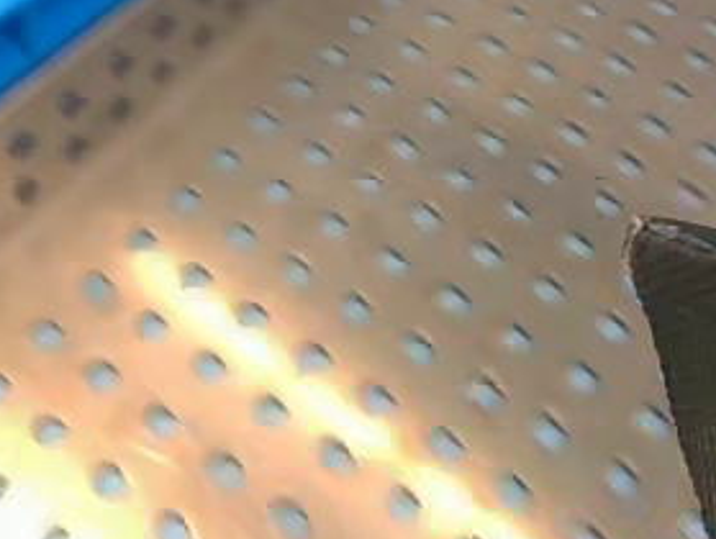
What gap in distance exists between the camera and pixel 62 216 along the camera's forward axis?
231 millimetres

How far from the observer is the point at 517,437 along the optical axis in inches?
8.90

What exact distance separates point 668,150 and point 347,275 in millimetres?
99

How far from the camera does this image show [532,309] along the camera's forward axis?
0.244 meters

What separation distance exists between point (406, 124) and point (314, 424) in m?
0.089

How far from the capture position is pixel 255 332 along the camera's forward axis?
0.743 feet

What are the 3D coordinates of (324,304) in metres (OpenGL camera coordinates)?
(-0.008, -0.007, -0.234)

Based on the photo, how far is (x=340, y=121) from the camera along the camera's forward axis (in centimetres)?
26.5

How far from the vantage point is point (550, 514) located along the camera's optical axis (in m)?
0.218

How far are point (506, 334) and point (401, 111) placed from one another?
0.067m

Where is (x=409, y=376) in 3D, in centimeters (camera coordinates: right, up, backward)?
(1.0, -2.2, -22.8)

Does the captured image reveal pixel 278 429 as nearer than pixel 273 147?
Yes

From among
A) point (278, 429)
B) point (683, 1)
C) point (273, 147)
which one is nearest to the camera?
point (278, 429)

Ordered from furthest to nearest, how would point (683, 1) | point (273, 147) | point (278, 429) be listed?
point (683, 1) > point (273, 147) > point (278, 429)

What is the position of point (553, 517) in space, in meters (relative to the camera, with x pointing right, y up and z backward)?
(0.037, -0.048, -0.218)

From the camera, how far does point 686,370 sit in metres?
0.101

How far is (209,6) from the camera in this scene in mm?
249

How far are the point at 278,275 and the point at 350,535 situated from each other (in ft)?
0.194

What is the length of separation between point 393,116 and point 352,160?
20mm

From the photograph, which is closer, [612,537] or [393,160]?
[612,537]

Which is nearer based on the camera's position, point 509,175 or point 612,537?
point 612,537

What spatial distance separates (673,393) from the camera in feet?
0.341

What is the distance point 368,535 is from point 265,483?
0.071ft
